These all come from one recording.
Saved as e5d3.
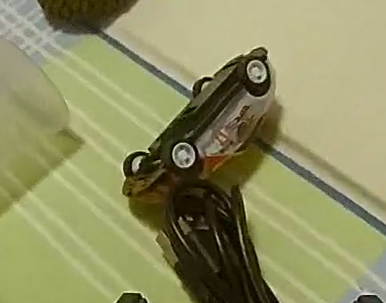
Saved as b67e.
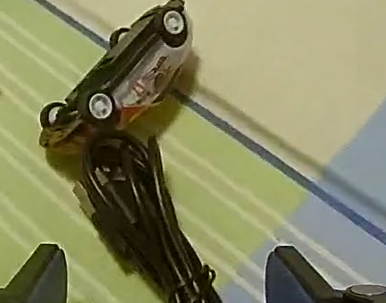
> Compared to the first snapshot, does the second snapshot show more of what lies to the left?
no
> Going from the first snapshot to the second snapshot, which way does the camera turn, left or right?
right
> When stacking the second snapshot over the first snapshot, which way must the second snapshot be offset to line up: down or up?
down
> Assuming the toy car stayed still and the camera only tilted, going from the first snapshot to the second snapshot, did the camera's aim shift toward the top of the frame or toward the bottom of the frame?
toward the bottom of the frame
